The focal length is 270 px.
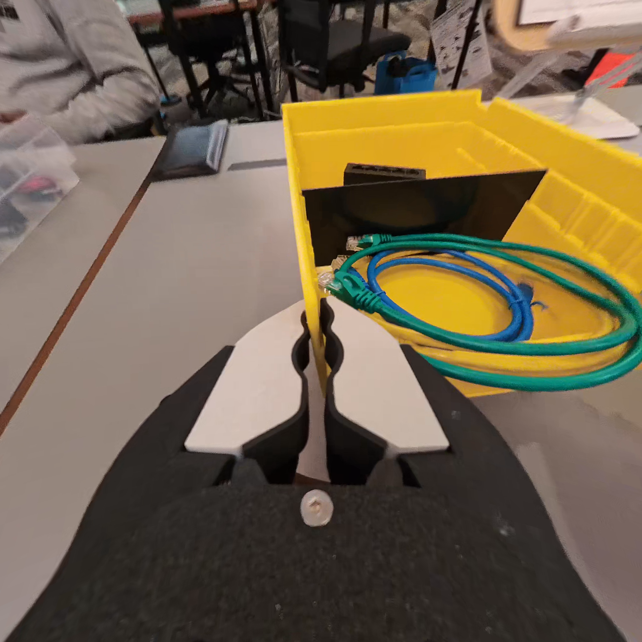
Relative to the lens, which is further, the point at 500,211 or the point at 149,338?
the point at 149,338

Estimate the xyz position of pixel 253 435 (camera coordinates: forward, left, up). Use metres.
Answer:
(0.065, 0.016, -0.028)

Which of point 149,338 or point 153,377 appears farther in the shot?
point 149,338

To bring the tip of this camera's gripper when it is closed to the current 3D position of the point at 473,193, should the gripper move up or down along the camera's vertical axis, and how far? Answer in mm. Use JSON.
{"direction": "up", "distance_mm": 94}

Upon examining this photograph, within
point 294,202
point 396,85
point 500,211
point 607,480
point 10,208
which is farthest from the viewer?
point 396,85

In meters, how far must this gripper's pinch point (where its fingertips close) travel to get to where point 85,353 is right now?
0.255

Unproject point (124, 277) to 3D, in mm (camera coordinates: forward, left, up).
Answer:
(313, 228, 51)

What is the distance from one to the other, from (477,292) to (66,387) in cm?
37.0

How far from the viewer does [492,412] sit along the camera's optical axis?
20.1 cm

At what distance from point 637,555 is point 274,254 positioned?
354mm

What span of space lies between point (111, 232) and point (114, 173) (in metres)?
0.182

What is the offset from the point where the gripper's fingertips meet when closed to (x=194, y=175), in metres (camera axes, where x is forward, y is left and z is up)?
(0.290, 0.202, 0.224)

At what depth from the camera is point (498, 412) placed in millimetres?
201

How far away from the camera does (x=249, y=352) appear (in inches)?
3.59

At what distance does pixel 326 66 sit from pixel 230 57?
5.184 feet

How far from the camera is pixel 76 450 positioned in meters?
0.209

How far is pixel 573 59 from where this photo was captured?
250.0 centimetres

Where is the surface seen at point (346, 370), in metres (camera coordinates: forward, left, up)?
(0.084, -0.008, -0.016)

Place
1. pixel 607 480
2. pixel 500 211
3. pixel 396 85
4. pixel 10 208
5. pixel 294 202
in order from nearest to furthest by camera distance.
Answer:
1. pixel 294 202
2. pixel 607 480
3. pixel 500 211
4. pixel 10 208
5. pixel 396 85

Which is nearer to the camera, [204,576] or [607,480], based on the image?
[204,576]

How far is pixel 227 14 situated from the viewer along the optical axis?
1.585 m

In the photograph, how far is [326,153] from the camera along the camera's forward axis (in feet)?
0.994

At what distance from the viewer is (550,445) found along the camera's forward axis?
18.6cm

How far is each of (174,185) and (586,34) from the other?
54.8 cm

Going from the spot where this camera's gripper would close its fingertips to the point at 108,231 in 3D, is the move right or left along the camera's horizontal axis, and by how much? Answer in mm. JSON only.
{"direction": "left", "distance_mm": 296}

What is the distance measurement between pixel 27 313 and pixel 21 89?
0.726 metres

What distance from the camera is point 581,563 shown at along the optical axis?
0.501 ft
